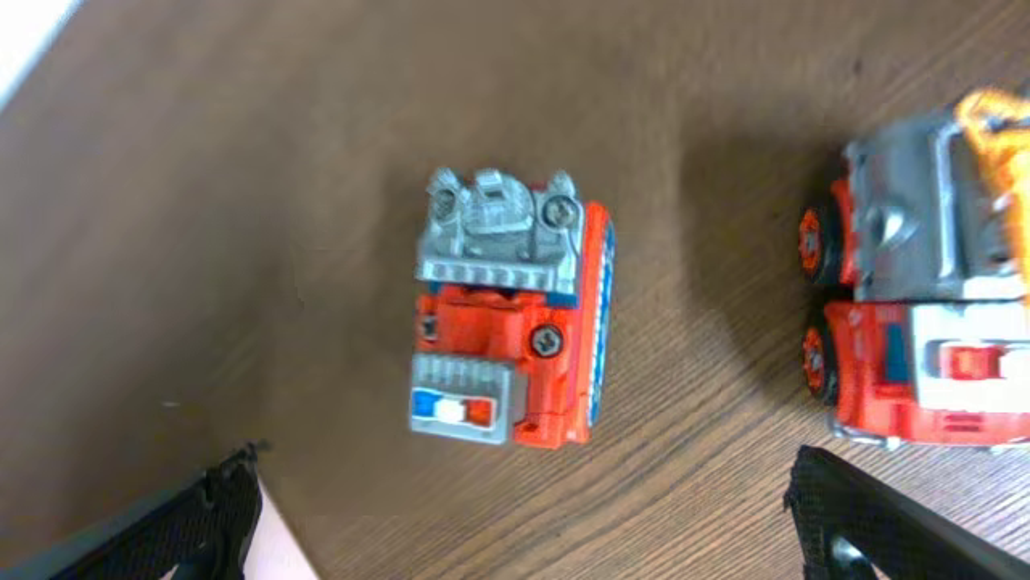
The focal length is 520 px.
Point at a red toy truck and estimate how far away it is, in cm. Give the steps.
Position in the image: (913, 231)
Edges: (914, 120), (914, 442)
Span in the image = 442 - 120 = 322 px
Actual span: about 9.3 cm
Distance from the camera = focal length * actual span / span in the image = 520 * 9.3 / 322 = 15.0 cm
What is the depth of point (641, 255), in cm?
21.9
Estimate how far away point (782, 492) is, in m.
0.203
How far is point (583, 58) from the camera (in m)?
0.227
